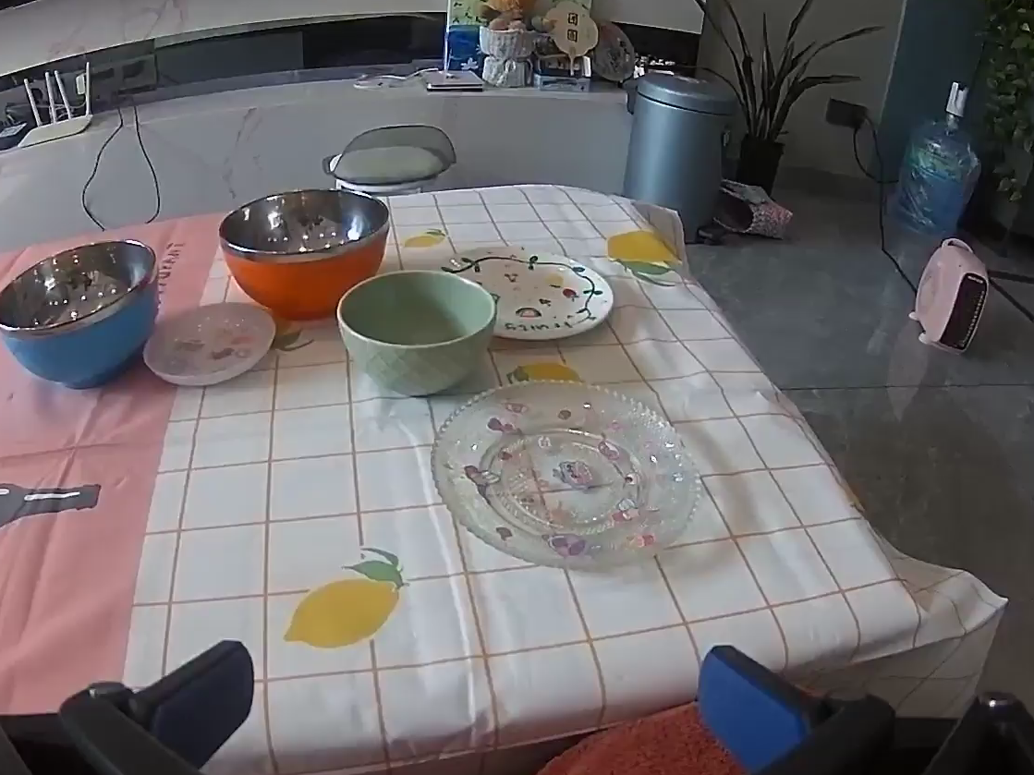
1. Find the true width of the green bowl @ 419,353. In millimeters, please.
roughly 87 mm
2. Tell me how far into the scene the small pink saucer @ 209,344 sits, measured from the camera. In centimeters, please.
The depth is 45.5 cm.
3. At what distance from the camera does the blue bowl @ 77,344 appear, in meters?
Maybe 0.373 m.
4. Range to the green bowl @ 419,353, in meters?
Somewhere near 0.372 m.
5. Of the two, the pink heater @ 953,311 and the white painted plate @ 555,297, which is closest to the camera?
The white painted plate is the nearer one.
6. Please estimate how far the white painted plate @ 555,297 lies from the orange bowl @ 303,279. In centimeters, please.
19.1 cm or so.
